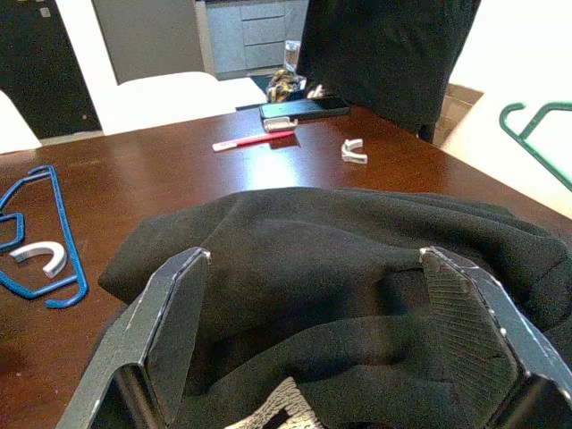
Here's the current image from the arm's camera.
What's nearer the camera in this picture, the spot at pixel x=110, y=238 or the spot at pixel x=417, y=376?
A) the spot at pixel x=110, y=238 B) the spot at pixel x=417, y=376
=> B
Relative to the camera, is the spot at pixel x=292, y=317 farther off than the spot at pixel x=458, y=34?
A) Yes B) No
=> B
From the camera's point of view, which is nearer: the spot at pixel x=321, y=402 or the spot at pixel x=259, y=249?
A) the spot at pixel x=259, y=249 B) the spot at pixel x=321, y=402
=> B
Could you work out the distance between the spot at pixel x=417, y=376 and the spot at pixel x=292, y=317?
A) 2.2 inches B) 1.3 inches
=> A
